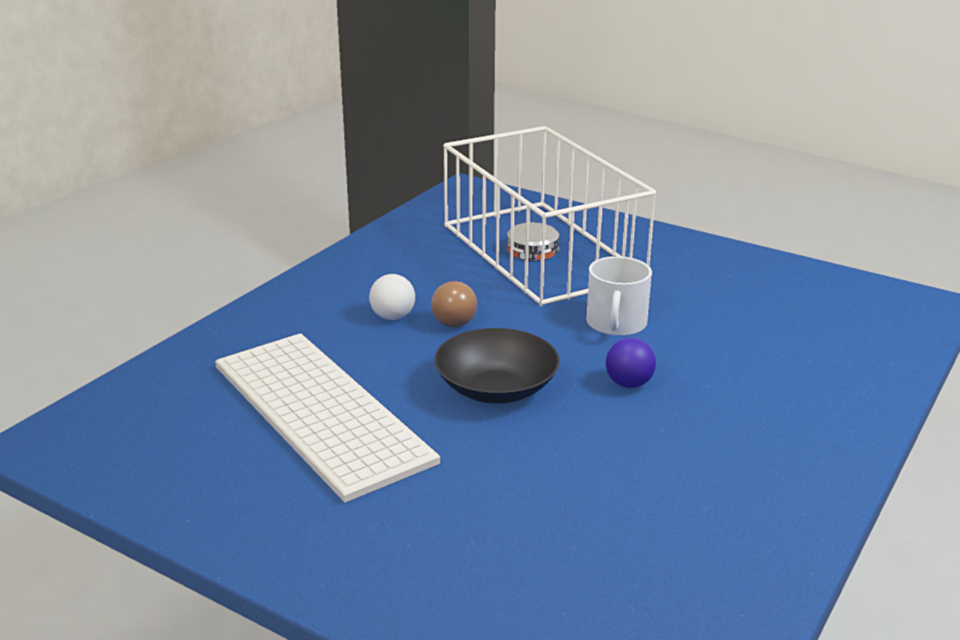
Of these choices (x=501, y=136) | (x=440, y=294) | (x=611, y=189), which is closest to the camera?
(x=440, y=294)

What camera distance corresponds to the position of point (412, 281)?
1.750 m

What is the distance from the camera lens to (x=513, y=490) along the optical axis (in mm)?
1287

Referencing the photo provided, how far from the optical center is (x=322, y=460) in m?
1.311

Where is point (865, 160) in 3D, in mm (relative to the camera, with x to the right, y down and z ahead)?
(1469, -608, 4230)

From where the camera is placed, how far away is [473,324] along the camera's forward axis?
163.0 centimetres

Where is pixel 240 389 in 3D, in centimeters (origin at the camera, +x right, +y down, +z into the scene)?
(-31.5, 9.1, 145.8)

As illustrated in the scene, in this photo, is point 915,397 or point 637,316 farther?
point 637,316

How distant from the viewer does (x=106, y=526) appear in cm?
122.7

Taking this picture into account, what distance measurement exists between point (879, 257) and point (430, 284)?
7.388 feet

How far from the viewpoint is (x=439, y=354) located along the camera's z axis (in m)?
1.476

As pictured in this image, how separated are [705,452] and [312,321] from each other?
2.014ft

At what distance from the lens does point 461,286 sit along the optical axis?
1.595 meters

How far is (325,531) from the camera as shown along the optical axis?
1.222 m

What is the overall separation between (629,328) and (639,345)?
0.153 meters

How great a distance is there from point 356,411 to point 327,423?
43 mm

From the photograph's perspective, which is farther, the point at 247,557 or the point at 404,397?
the point at 404,397

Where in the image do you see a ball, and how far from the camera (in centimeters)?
(630,362), 144.0 centimeters
